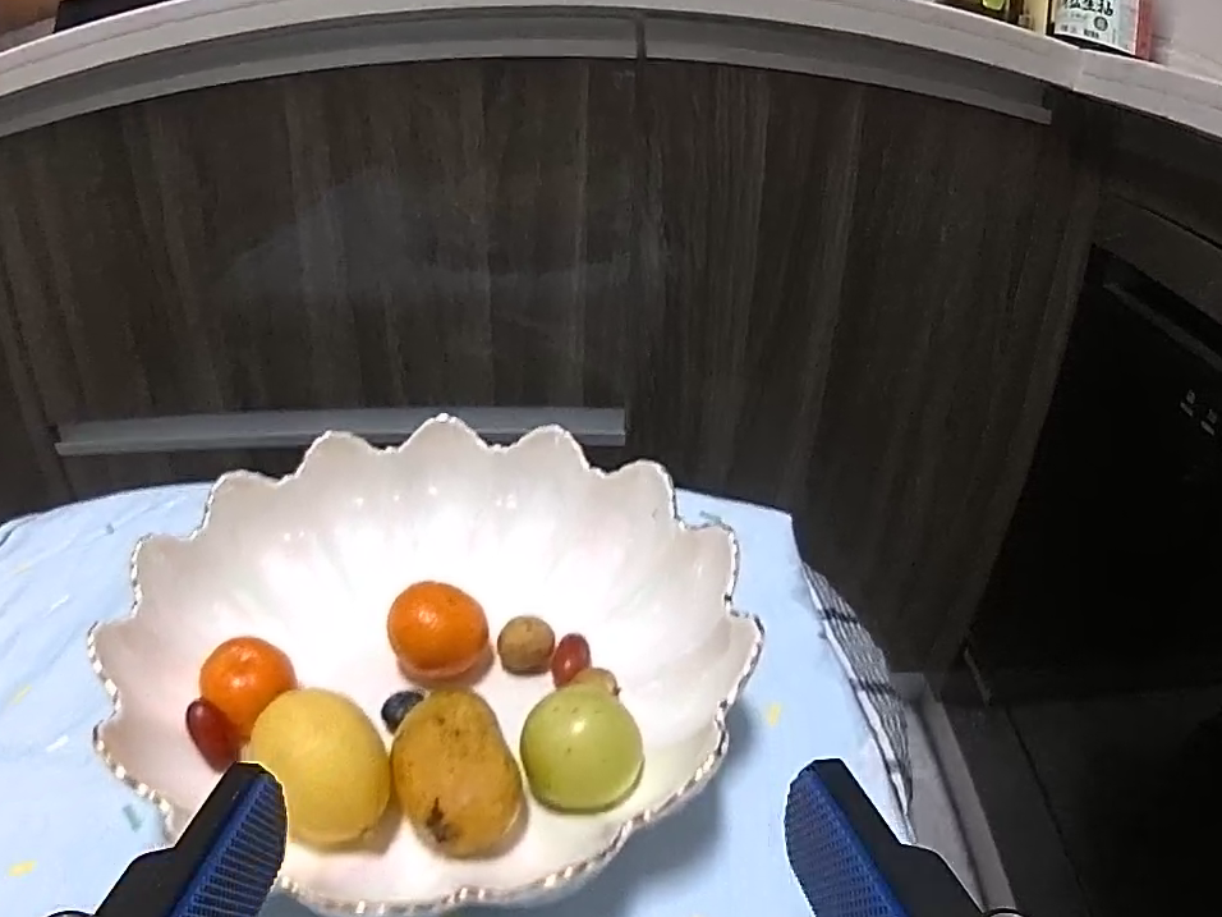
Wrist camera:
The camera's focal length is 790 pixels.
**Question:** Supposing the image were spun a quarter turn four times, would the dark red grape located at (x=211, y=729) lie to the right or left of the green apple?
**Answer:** left

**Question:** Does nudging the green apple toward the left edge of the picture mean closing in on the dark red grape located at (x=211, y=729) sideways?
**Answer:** yes

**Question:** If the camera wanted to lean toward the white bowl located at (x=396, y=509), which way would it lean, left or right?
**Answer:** left

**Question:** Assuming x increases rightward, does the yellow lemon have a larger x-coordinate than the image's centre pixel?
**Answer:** no

